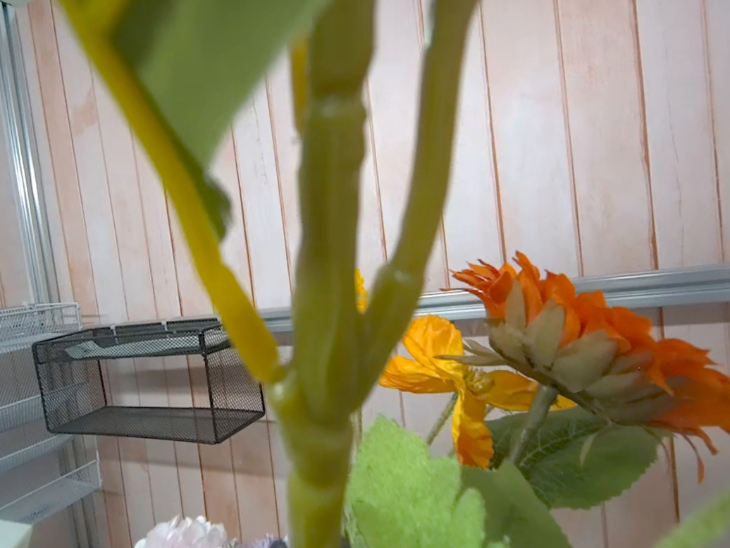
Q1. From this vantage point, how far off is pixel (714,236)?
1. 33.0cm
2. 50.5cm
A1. 2

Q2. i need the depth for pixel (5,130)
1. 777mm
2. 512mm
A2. 1

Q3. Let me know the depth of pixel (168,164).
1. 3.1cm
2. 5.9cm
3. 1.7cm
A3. 2

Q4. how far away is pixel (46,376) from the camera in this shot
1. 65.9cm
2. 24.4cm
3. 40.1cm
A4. 1

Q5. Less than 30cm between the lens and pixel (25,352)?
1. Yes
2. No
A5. 2

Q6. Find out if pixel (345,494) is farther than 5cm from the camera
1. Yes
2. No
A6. 1

